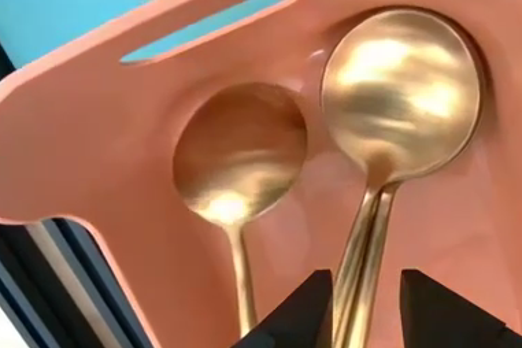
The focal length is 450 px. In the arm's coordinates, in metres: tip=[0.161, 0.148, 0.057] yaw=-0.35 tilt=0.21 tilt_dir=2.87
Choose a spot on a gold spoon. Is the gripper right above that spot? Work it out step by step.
Gold spoon: pixel (399, 92)
Where the gripper would land: (384, 202)
Gap right in the image ≈ 0.004 m
Gap up in the image ≈ 0.042 m
Image right, in the arm's axes = (cos(yaw), sin(yaw)) = (cos(-0.35), sin(-0.35)) = (0.939, -0.343)
Image up, in the arm's axes = (-sin(yaw), cos(yaw)) = (0.343, 0.939)
Move = gap right × image right + gap up × image up = 0.004 × (0.939, -0.343) + 0.042 × (0.343, 0.939) = (0.018, 0.038) m
New position = tip + move = (0.161, 0.148) + (0.018, 0.038) = (0.179, 0.186) m
Distance to move = √(0.018² + 0.038²) = 0.042 m
Lined up (within 0.02 m)? 0.042 ≥ 0.02, so no
